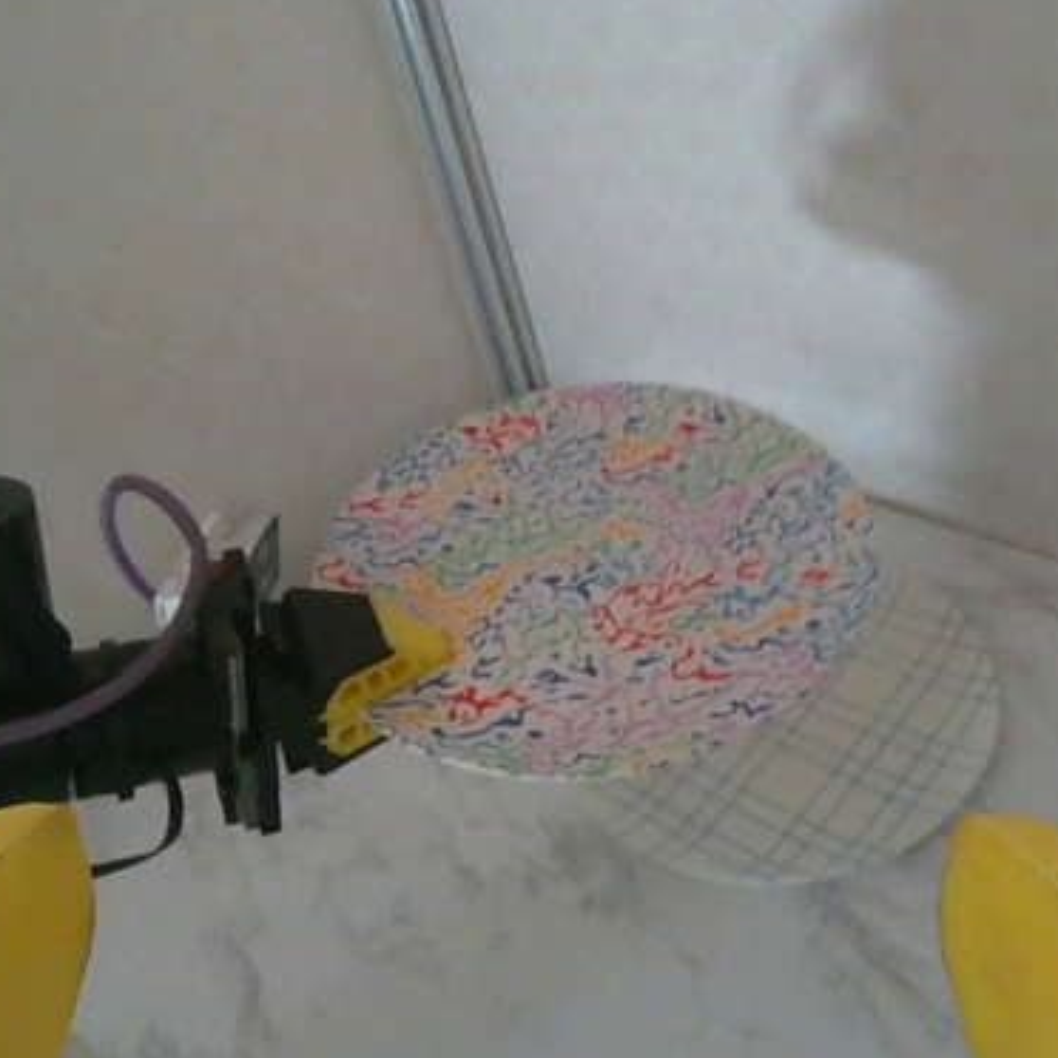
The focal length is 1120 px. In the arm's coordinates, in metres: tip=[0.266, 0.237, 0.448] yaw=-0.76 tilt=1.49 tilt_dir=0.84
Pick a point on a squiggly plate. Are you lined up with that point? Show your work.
Squiggly plate: pixel (595, 573)
Where the gripper would land if lowered straight down: below the image
Offset right in the image ≈ -0.022 m
Offset up in the image ≈ 0.344 m
Image right, in the arm's axes = (cos(yaw), sin(yaw)) = (cos(-0.76), sin(-0.76)) = (0.725, -0.689)
Image up, in the arm's axes = (-sin(yaw), cos(yaw)) = (0.689, 0.725)
Move = offset right × image right + offset up × image up = -0.022 × (0.725, -0.689) + 0.344 × (0.689, 0.725) = (0.221, 0.265) m
New position = tip + move = (0.266, 0.237) + (0.221, 0.265) = (0.487, 0.502) m
Distance to move = √(0.221² + 0.265²) = 0.345 m
Lined up (within 0.02 m)? 0.345 ≥ 0.02, so no
